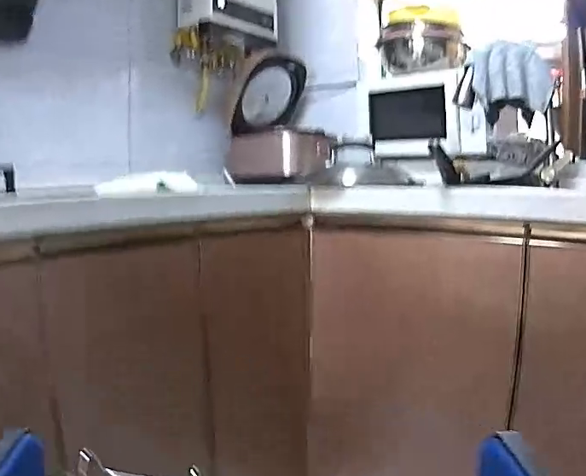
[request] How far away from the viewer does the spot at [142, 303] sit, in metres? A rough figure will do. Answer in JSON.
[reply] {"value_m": 0.75}
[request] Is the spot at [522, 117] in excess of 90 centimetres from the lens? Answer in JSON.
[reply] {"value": true}
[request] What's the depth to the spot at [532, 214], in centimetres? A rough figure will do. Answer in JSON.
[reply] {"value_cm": 81}
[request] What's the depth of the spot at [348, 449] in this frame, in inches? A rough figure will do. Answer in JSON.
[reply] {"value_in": 42}
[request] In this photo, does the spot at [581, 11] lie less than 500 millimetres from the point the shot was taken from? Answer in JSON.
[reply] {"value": false}
